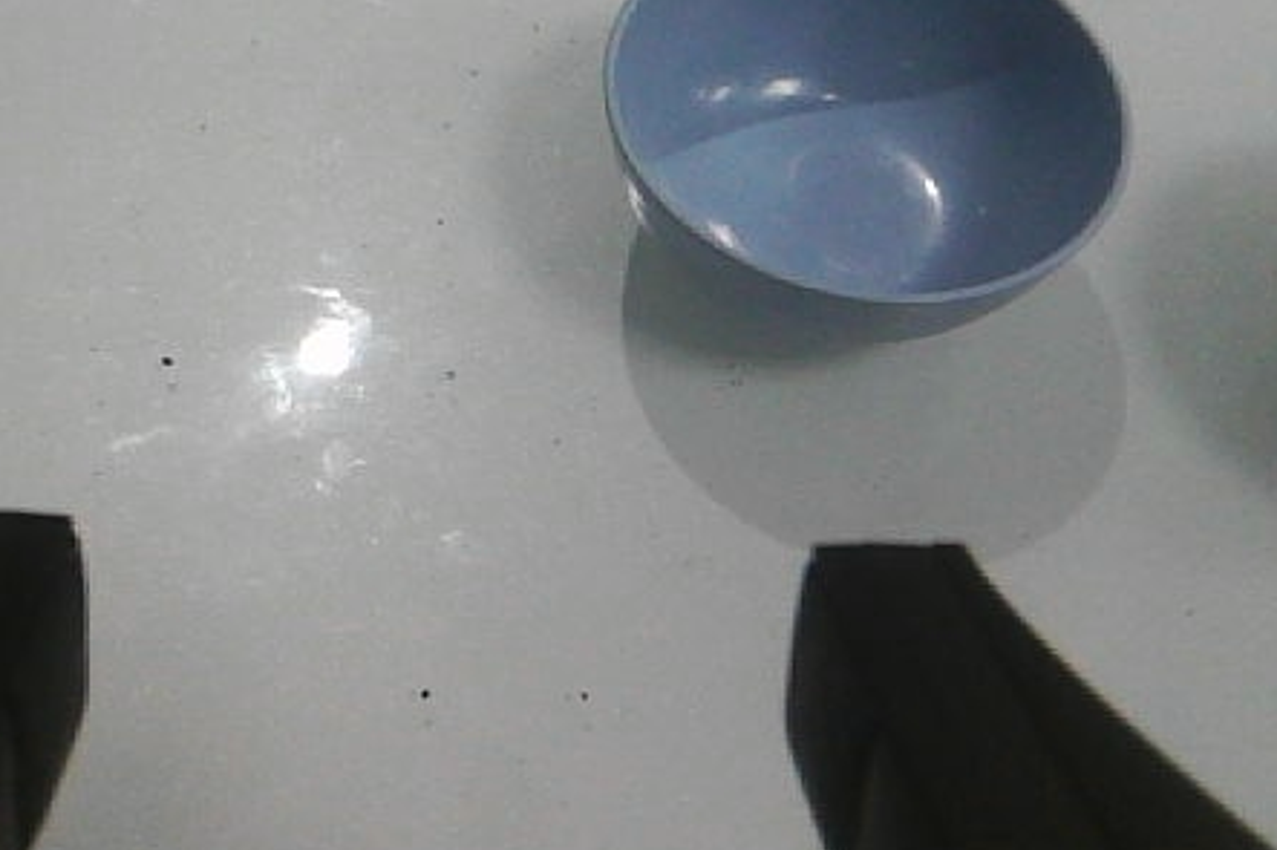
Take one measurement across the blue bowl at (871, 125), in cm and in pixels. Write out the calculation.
Actual size ≈ 13.2 cm
Edges: (609, 52), (1116, 187)
Size in the image = √((1116 − 609)² + (187 − 52)²) = 525 px
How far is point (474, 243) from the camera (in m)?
0.409
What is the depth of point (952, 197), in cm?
40.9
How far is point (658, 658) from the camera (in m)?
0.341
